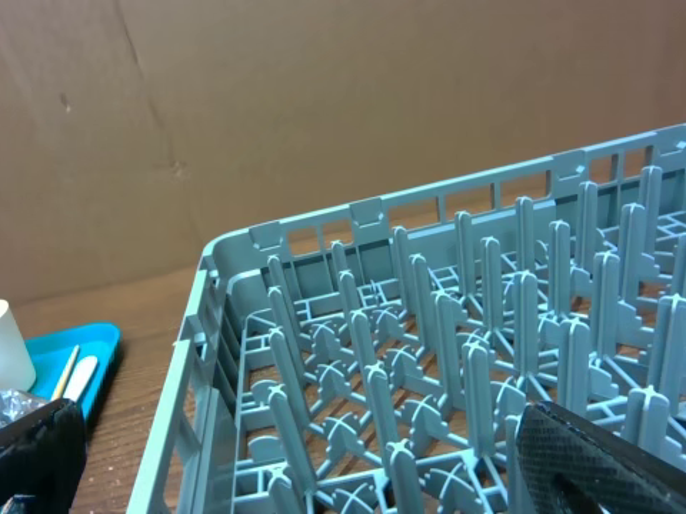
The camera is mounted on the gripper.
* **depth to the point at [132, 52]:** 19.9 in.
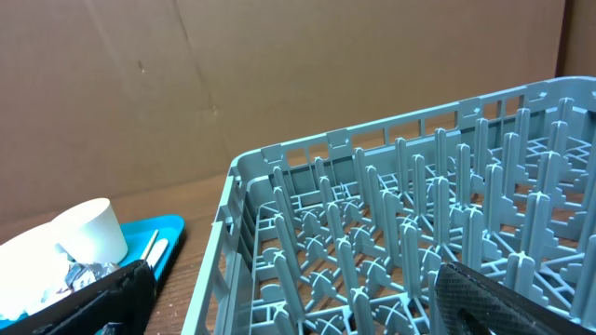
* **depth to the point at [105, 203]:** 16.5 in.
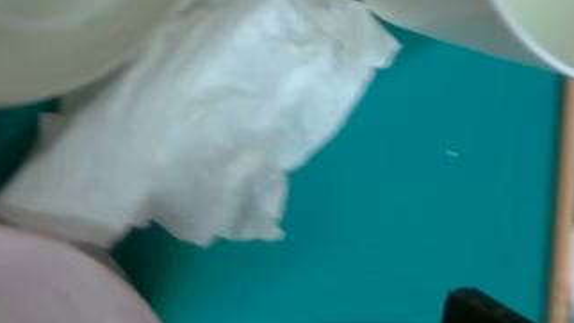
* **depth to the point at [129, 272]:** 7.5 in.
